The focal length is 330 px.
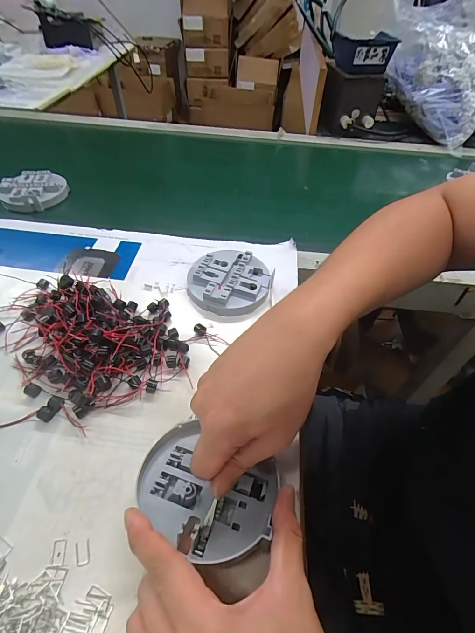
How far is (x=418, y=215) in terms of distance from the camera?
0.972 ft

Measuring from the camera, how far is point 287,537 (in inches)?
8.58

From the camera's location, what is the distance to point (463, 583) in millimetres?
295

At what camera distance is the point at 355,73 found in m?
0.728

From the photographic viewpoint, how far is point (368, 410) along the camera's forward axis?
461 mm

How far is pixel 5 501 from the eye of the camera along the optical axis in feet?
0.851

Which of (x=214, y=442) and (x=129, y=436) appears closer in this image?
(x=214, y=442)

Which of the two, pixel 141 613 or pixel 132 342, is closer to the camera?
pixel 141 613

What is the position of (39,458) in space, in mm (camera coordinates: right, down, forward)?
(-168, 120, 282)

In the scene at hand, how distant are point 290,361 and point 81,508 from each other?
0.665 feet

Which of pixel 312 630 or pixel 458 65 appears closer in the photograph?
pixel 312 630

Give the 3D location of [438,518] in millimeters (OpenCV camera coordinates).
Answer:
(200, 201, 331)

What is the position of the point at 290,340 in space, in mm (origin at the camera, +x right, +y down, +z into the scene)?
(35, 16, 220)

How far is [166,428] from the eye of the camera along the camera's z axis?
1.003 ft

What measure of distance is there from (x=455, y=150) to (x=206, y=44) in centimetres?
188.3

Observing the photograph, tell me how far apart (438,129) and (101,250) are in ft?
2.551

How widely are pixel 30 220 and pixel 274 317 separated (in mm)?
457

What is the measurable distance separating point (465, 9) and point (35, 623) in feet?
4.330

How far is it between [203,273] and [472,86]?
765mm

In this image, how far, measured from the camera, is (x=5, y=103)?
2.682 ft

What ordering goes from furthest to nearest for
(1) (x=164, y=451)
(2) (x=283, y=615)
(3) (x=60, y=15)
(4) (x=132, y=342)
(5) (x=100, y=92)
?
1. (5) (x=100, y=92)
2. (3) (x=60, y=15)
3. (4) (x=132, y=342)
4. (1) (x=164, y=451)
5. (2) (x=283, y=615)

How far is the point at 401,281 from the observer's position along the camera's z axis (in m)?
0.289

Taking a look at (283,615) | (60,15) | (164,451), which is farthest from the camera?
(60,15)
